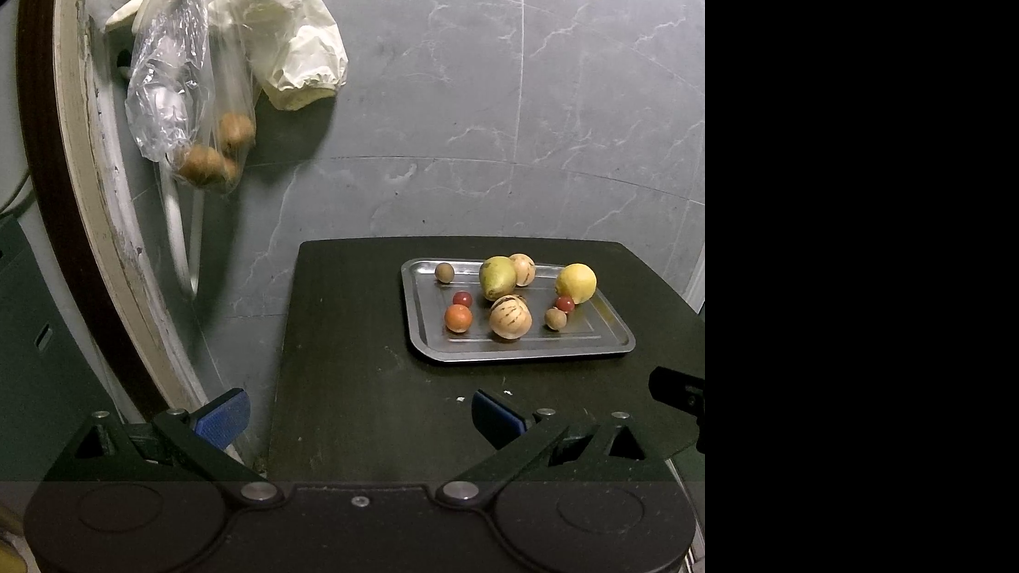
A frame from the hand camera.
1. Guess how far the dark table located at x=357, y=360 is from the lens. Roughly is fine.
36 cm
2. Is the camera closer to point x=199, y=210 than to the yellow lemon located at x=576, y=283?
No
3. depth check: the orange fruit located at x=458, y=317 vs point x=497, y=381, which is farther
The orange fruit located at x=458, y=317
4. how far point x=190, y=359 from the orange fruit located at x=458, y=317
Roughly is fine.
55 cm
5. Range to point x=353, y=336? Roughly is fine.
40 cm
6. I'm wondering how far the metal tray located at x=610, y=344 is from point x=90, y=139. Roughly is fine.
76 cm
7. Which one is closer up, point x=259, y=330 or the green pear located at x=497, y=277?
The green pear located at x=497, y=277
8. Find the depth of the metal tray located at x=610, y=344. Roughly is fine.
35 cm
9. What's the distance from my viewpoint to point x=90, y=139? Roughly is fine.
34 cm
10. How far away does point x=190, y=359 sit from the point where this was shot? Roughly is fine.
66 cm
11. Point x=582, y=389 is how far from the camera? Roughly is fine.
30 cm
